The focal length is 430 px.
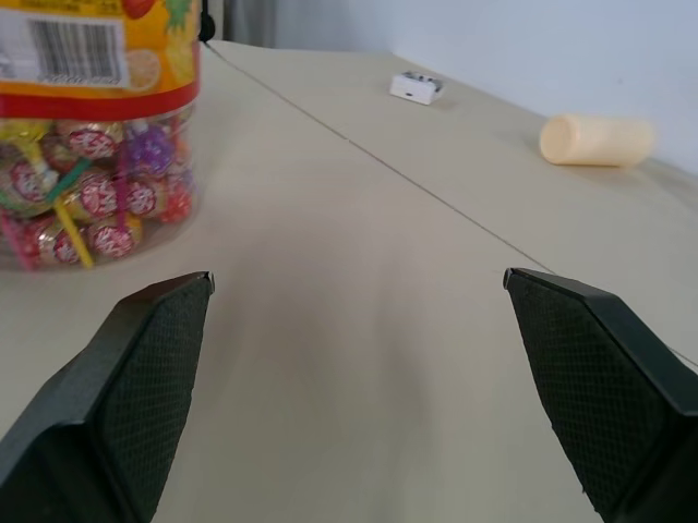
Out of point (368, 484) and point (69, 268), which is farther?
point (69, 268)

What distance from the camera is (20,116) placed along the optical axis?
16.0 centimetres

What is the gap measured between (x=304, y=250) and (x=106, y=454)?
0.619 feet

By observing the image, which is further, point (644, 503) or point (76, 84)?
point (76, 84)

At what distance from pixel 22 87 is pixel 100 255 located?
0.259 ft

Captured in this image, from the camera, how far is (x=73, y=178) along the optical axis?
18.0 cm

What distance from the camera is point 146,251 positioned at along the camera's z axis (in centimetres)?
22.1

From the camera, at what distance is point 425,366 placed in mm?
187

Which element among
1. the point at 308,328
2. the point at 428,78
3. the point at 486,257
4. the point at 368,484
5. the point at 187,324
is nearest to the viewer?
the point at 187,324

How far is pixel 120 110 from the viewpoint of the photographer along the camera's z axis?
0.565 feet

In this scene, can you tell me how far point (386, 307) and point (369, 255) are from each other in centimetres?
4.4

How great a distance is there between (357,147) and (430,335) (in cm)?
23.3

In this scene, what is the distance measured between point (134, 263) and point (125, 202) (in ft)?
0.109

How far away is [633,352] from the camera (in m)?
0.063

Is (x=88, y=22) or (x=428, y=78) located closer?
(x=88, y=22)

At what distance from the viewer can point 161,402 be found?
0.234 ft

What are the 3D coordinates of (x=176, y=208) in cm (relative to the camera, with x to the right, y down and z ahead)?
(-8.6, -2.7, 22.1)

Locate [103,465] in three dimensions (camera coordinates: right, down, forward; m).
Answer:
(-0.032, 0.028, 0.057)

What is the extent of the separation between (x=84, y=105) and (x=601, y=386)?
0.623 ft

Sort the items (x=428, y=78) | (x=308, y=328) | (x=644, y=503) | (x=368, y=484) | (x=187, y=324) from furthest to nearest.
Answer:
(x=428, y=78), (x=308, y=328), (x=368, y=484), (x=187, y=324), (x=644, y=503)

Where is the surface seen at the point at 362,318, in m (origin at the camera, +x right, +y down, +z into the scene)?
(0.010, 0.028, 0.206)

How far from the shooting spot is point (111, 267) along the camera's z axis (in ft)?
0.683

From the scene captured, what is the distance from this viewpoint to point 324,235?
0.258 m
